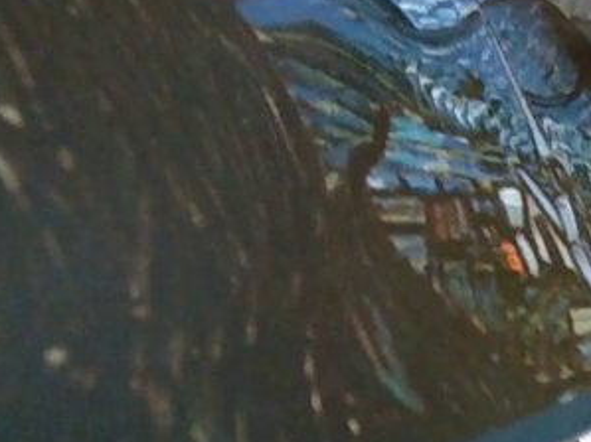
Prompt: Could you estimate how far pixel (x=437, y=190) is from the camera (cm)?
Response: about 5.9 cm

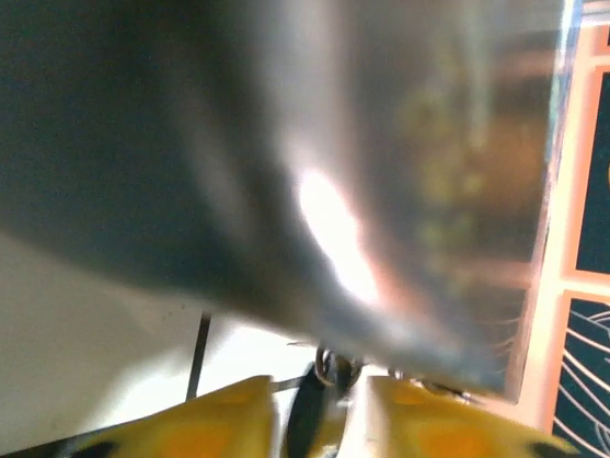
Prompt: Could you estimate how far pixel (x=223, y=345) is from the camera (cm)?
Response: about 12.3 cm

